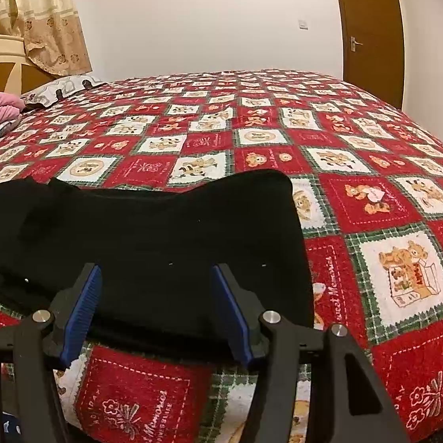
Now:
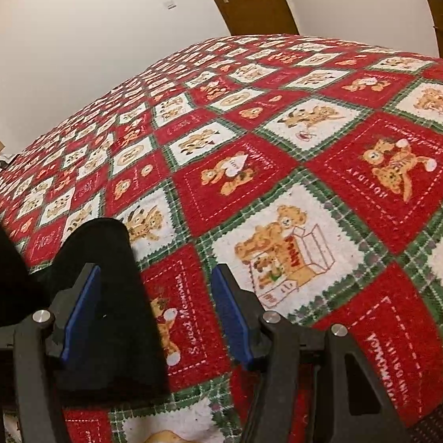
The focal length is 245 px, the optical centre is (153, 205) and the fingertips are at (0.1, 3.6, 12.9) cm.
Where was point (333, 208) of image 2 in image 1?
[441, 258]
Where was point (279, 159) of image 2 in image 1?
[409, 208]
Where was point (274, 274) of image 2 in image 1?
[404, 284]
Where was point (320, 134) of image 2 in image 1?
[435, 207]
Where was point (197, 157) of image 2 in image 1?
[339, 171]
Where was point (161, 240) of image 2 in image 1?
[311, 222]
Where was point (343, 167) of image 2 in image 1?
out of view
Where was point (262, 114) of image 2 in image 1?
[390, 168]
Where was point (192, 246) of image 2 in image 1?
[342, 239]
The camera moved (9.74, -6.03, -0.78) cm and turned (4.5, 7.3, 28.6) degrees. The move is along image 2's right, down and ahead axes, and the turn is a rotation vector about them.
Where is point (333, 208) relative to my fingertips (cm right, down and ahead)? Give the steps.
In image 1: (441, 258)
Lens distortion: too large to triangulate
Depth by eye ≈ 11.0 cm
Right of the camera ≈ 10.1 cm
Down from the camera ≈ 0.2 cm
Offset = (right, down, depth) - fingertips = (10.1, 0.2, 11.0) - (0.1, 3.6, 12.9) = (10.0, -3.4, -1.9) cm
Is that point where the fingertips would close? no
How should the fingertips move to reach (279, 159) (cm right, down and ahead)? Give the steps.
In image 1: (409, 208)
Lens distortion: too large to triangulate
Depth by eye ≈ 17.0 cm
Right of the camera ≈ 9.7 cm
Down from the camera ≈ -3.5 cm
Offset = (right, down, depth) - fingertips = (9.7, -3.5, 17.0) - (0.1, 3.6, 12.9) = (9.6, -7.1, 4.1) cm
Is that point where the fingertips would close? no
